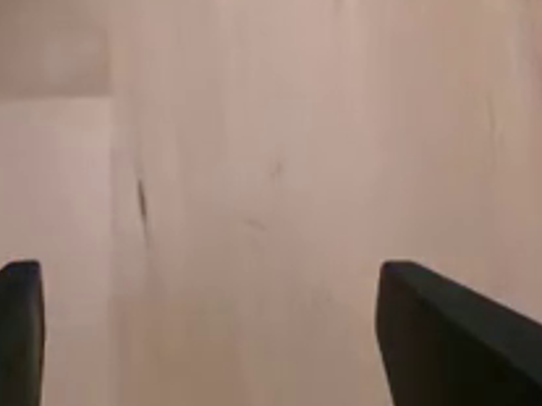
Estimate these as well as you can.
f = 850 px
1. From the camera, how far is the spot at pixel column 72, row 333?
Approximately 147 millimeters.
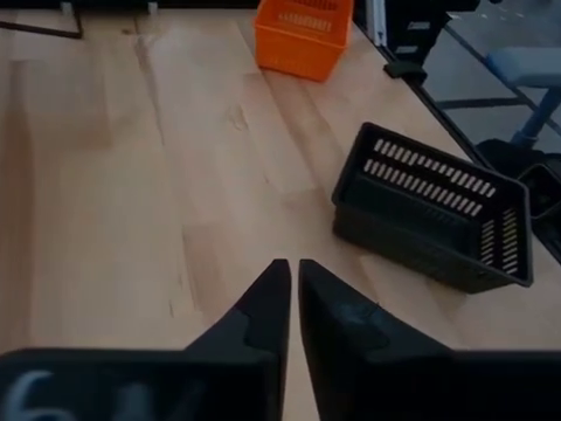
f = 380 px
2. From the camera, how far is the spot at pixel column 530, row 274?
Approximately 281 millimeters.
